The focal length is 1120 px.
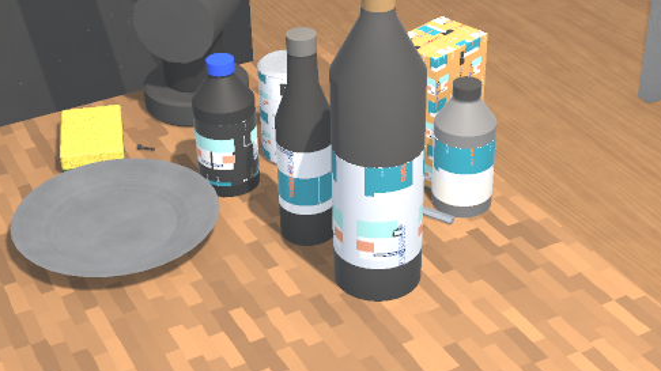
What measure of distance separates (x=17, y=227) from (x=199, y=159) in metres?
0.21

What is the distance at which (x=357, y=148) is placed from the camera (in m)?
1.01

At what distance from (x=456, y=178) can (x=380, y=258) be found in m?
0.17

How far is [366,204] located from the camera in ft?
3.40

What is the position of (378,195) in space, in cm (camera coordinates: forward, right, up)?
(102.9, 4.4, -0.9)

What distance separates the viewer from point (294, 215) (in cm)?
115.8

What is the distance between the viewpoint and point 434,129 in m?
1.19

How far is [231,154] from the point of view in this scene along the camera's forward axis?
4.021 feet

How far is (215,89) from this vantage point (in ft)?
3.93

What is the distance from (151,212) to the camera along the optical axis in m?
1.23

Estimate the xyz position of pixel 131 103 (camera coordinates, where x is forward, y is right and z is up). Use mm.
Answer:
(1440, -257, 105)

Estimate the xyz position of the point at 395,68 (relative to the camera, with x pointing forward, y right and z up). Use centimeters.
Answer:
(97.0, 5.6, 10.1)

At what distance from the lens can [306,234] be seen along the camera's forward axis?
3.832 feet

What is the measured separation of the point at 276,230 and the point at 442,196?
182 millimetres

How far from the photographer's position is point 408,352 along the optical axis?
103.5 cm
